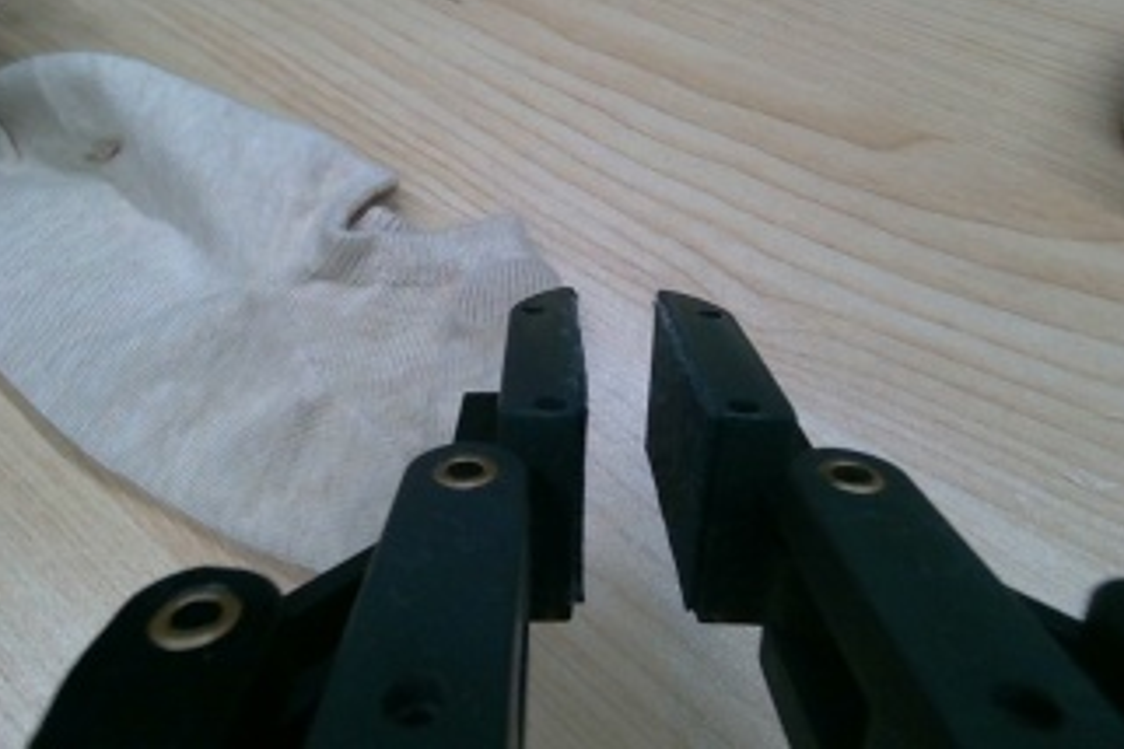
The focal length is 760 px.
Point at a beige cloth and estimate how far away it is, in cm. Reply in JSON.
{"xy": [152, 246], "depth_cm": 16.7}
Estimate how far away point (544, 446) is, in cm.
7.6
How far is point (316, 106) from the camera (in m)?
0.20
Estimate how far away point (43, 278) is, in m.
0.16
